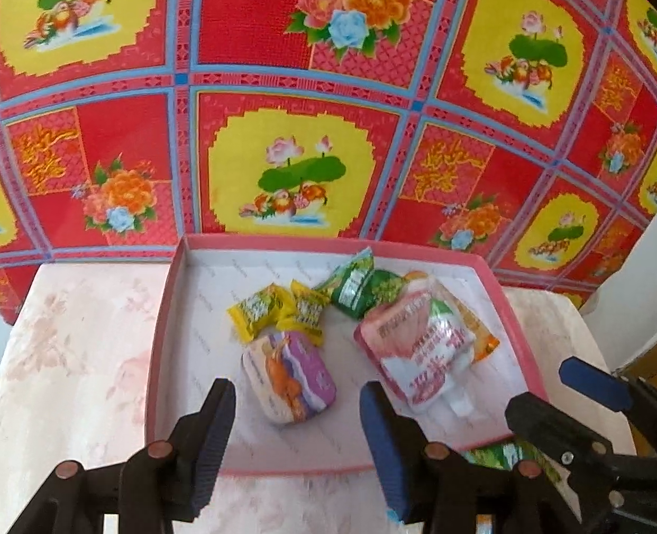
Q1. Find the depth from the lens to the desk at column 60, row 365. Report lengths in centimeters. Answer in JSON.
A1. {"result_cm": 16.0}

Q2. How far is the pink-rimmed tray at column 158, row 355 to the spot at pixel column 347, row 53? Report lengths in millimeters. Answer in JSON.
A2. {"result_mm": 211}

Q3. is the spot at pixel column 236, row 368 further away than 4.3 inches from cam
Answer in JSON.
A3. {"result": true}

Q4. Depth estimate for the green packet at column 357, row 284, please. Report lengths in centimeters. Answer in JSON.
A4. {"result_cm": 23.8}

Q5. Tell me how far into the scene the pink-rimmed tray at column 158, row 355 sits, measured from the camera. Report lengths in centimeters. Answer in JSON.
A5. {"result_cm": 16.7}

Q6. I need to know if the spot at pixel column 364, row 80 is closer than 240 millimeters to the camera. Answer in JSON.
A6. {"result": true}

